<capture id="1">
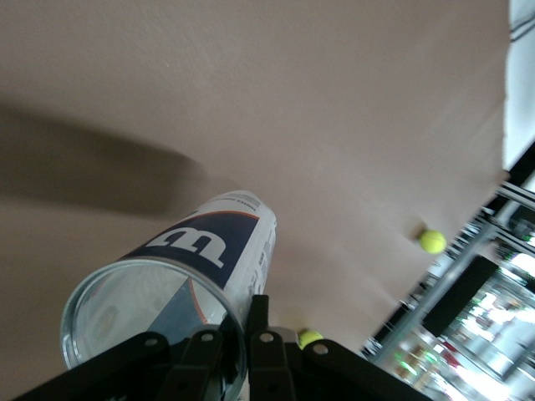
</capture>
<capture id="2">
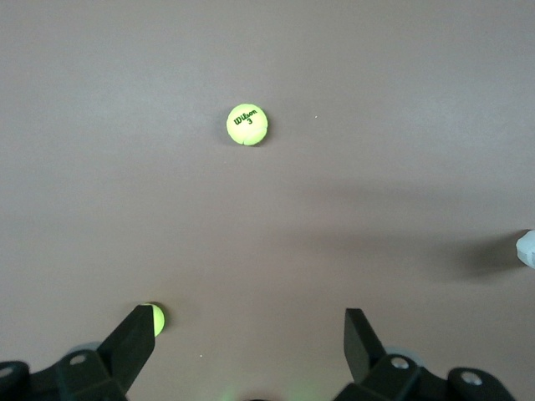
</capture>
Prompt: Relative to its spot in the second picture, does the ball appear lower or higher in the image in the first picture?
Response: lower

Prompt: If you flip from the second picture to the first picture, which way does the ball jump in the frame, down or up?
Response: down

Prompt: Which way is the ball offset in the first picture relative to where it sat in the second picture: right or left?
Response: right

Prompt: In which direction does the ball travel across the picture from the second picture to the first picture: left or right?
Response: right

